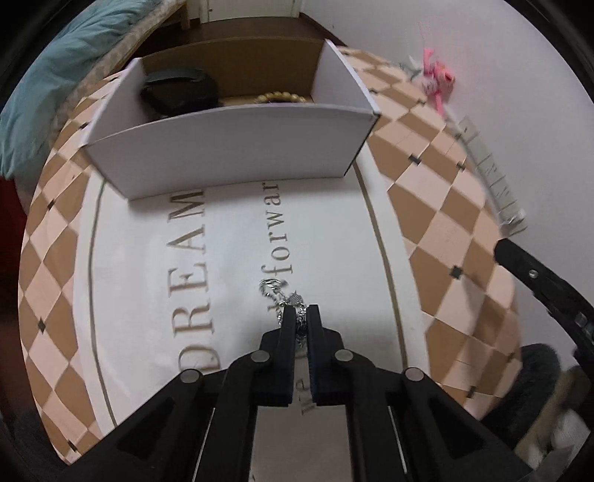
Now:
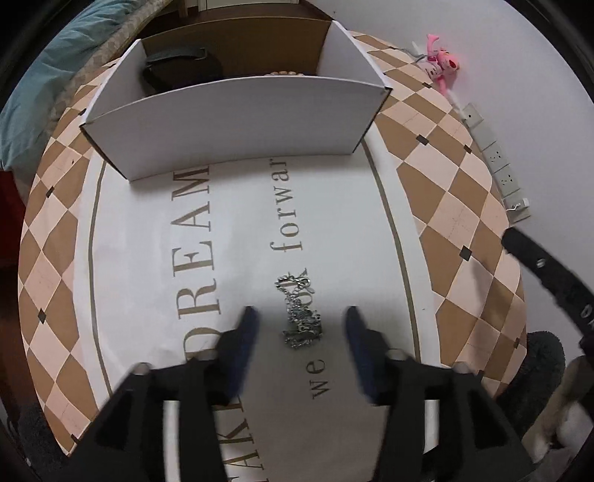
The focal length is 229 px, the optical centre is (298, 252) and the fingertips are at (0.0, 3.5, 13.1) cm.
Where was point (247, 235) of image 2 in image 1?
[240, 258]
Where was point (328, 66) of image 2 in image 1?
[321, 88]
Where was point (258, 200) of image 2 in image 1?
[251, 224]
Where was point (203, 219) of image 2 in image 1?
[198, 241]
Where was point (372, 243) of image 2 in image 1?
[361, 265]
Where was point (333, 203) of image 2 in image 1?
[323, 227]
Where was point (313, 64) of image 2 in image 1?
[307, 84]
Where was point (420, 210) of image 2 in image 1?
[410, 231]
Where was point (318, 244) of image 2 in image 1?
[308, 267]
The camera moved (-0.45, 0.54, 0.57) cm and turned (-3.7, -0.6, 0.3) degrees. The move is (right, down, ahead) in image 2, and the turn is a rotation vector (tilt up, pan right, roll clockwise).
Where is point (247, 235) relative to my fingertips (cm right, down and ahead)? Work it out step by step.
In image 1: (240, 258)
Lens distortion: too large to triangulate
Depth by eye: about 13.9 cm
Right of the camera = (x - centre x) * depth / focal length = (247 - 298) * 13.9 / 229 = -3.1 cm
Down from the camera = (y - centre y) * depth / focal length = (235 - 252) * 13.9 / 229 = -1.0 cm
Offset = (right, down, depth) - fingertips = (-3.1, -1.0, 13.9) - (0.0, 3.5, 13.1) = (-3.1, -4.5, 0.8) cm
Between the fingers? no
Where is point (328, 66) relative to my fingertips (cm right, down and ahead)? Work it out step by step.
In image 1: (321, 88)
Lens distortion: too large to triangulate
Depth by eye: about 15.8 cm
Right of the camera: about 2.7 cm
Down from the camera: about -17.3 cm
Offset = (right, down, depth) - fingertips = (2.7, -17.3, 15.8) - (0.0, 3.5, 13.1) = (2.7, -20.8, 2.7) cm
Between the fingers? no
